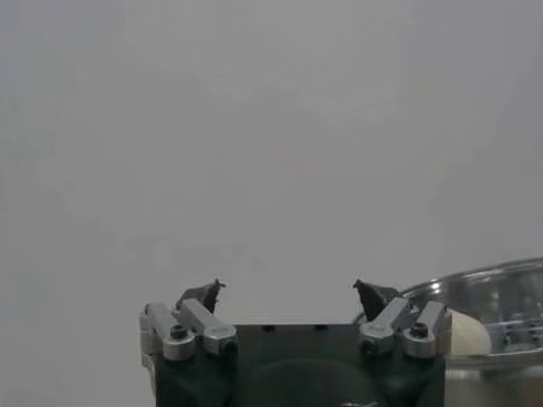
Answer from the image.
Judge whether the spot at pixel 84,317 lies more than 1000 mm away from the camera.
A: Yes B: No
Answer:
B
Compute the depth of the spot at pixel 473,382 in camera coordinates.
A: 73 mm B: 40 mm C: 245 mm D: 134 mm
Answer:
C
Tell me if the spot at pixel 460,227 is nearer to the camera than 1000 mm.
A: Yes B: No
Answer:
A
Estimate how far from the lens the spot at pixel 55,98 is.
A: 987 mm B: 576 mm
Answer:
B
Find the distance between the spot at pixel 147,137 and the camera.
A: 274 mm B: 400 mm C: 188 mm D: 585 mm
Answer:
D
